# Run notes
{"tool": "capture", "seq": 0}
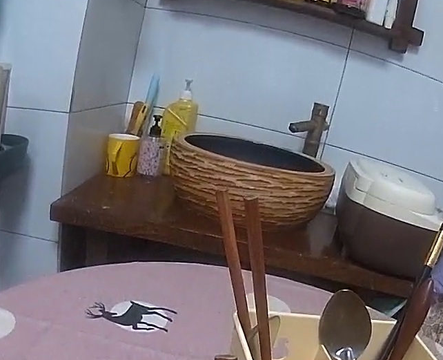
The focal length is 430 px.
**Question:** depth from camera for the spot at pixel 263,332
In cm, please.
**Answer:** 23.2 cm.

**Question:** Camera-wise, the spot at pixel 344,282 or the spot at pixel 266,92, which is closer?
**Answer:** The spot at pixel 344,282.

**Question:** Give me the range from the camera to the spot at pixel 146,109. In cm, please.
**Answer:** 118.3 cm.

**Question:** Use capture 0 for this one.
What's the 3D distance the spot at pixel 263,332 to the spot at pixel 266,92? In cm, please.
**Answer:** 104.6 cm.

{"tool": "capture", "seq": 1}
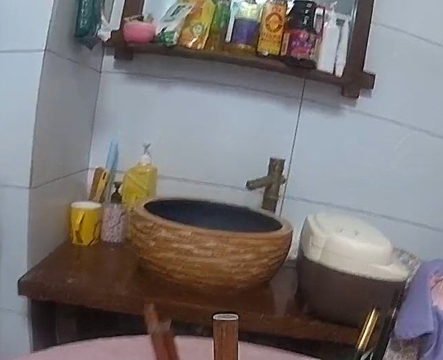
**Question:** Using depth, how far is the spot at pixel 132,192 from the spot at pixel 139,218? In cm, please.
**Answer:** 27.6 cm.

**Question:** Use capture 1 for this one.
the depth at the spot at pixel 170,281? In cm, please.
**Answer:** 88.7 cm.

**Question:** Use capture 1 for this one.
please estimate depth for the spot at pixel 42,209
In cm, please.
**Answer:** 93.2 cm.

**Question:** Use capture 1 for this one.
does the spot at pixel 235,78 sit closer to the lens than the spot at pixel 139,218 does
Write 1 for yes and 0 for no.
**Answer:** 0

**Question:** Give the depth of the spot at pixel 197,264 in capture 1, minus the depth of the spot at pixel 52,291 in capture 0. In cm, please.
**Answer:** 33.0 cm.

